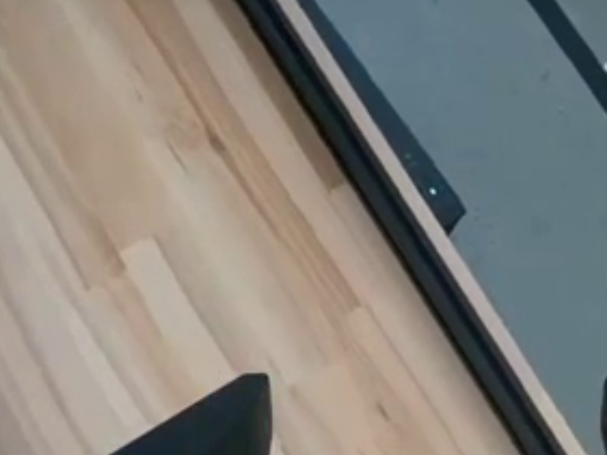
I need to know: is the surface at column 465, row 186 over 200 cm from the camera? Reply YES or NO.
NO.
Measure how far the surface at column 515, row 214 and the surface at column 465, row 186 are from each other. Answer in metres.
0.127 m.
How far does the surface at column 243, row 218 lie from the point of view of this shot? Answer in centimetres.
46.6 cm.
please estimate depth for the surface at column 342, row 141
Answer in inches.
18.9 in.
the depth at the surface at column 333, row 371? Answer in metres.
0.439 m.
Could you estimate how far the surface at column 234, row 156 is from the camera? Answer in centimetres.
48.0 cm.
